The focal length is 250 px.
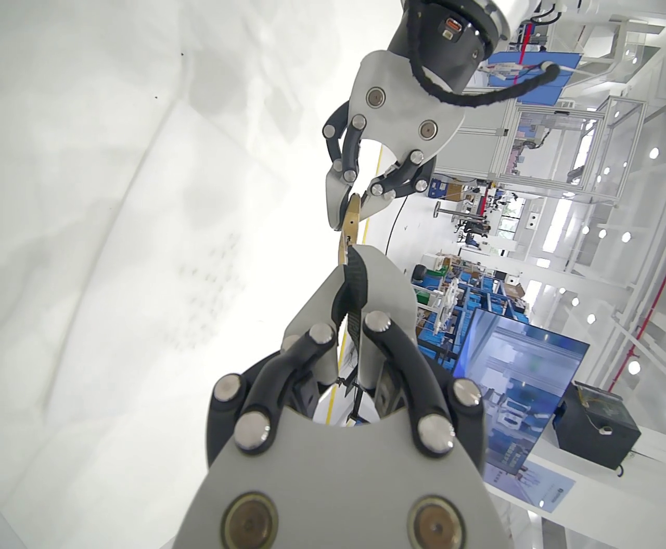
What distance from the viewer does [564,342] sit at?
1737 mm

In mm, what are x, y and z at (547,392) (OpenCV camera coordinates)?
(1619, 1018, 1864)

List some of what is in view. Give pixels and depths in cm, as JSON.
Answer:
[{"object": "lock", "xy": [347, 233], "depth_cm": 18.3}]

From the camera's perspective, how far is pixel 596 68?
523.5 centimetres

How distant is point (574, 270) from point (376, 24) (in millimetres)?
7274

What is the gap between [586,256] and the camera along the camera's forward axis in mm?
5247

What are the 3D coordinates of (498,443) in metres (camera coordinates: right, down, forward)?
(1.448, 1.660, 2.185)

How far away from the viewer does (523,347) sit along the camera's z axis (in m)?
1.902

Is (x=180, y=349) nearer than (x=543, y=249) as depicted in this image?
Yes

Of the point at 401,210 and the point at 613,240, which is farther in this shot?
the point at 613,240

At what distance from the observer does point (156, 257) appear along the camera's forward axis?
0.230 m

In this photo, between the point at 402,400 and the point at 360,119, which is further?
the point at 360,119

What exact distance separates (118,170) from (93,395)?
0.210 meters

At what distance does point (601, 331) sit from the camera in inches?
186.83

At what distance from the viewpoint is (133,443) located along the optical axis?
0.832ft

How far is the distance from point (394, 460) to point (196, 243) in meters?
0.272

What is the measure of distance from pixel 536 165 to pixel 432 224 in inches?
81.53

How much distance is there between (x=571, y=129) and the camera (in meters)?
2.282
